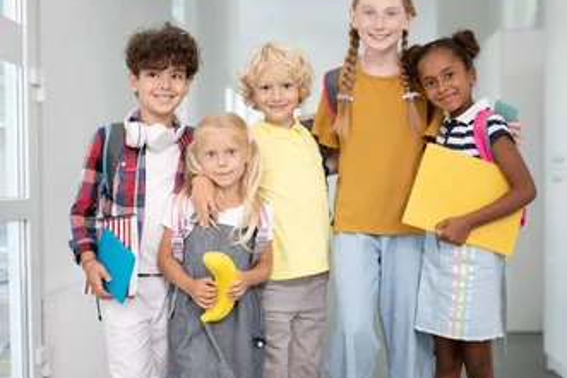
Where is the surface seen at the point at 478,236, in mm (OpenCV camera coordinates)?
(491, 120, 2273)

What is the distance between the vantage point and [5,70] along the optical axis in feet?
9.70

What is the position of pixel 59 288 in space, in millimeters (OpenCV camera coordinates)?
(-828, 368, 3372)

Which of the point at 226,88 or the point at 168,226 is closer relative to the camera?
the point at 168,226

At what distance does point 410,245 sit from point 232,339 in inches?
21.3

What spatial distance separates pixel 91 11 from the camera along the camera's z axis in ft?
12.4

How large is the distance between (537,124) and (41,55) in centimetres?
289

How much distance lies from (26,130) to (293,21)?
11.9 feet

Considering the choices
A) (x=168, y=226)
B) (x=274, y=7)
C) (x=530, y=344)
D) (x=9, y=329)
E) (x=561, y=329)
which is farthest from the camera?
(x=274, y=7)

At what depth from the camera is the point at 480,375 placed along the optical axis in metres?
2.34

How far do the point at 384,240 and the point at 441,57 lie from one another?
486 millimetres

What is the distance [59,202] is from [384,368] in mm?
1747

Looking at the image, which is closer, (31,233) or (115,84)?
(31,233)

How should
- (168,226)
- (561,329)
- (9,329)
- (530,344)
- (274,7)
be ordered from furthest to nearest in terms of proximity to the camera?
(274,7) > (530,344) > (561,329) > (9,329) > (168,226)

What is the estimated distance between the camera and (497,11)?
608 centimetres

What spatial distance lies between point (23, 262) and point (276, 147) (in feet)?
4.03

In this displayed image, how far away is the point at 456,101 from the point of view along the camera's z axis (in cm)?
228

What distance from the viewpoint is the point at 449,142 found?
2.34 metres

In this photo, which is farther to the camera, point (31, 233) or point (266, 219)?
point (31, 233)

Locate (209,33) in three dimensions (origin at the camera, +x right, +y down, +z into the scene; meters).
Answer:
(-0.50, -1.05, 6.25)

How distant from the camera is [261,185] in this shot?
7.49 feet

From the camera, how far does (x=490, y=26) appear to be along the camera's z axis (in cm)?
606

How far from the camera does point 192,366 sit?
2127 mm
